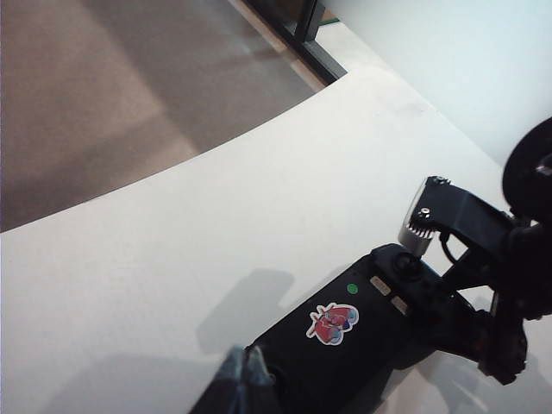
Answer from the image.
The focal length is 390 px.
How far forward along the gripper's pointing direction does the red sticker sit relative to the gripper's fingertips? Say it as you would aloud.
one hundred eighty-three millimetres

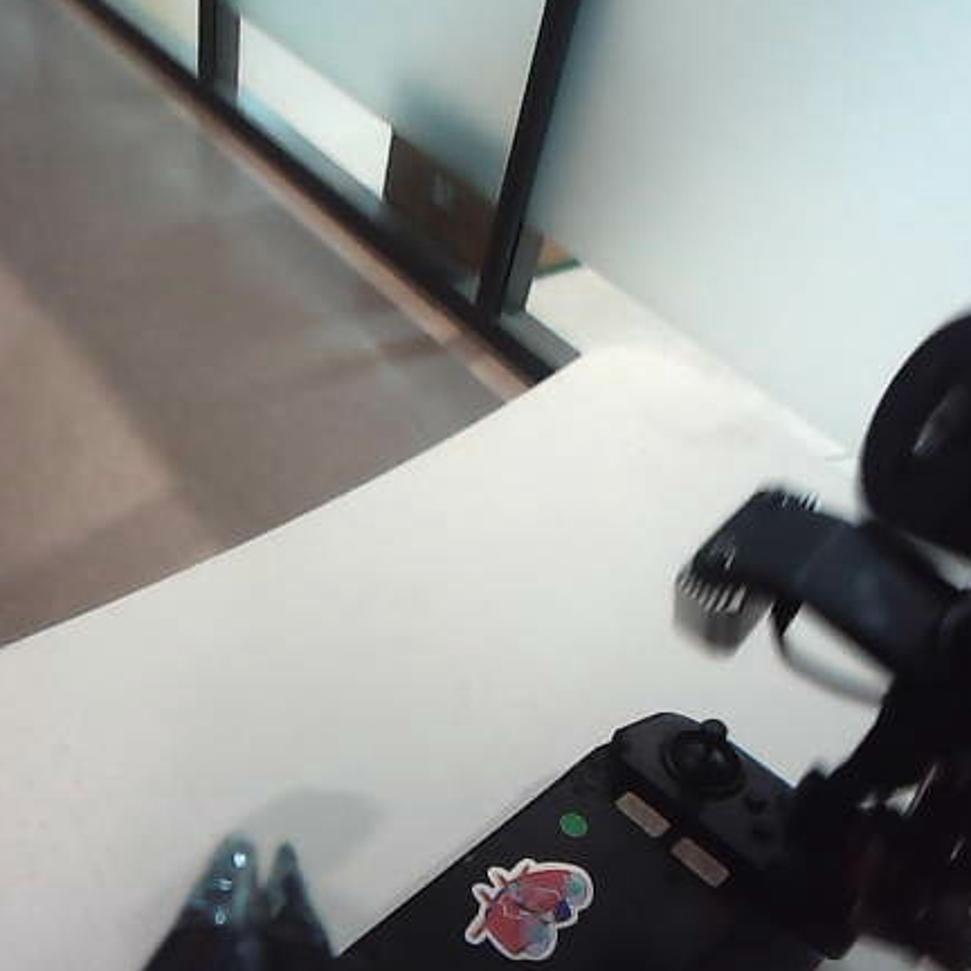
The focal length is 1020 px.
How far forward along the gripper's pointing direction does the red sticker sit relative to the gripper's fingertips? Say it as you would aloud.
one hundred seventy-nine millimetres

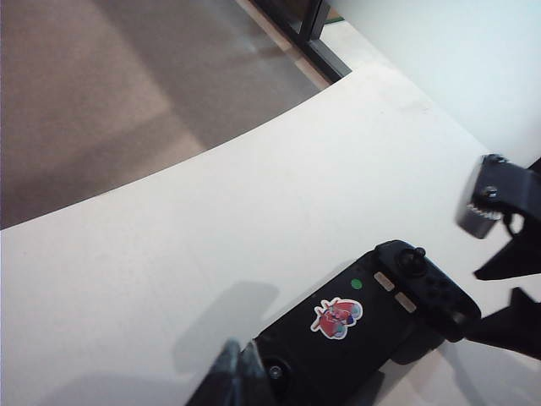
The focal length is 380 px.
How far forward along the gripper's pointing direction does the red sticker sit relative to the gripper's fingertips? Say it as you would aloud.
one hundred eighty-three millimetres

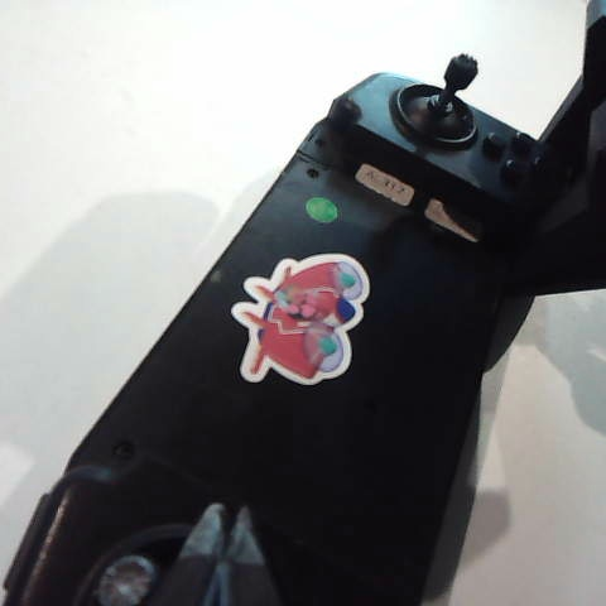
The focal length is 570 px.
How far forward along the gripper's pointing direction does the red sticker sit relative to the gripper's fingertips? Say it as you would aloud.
sixty-nine millimetres

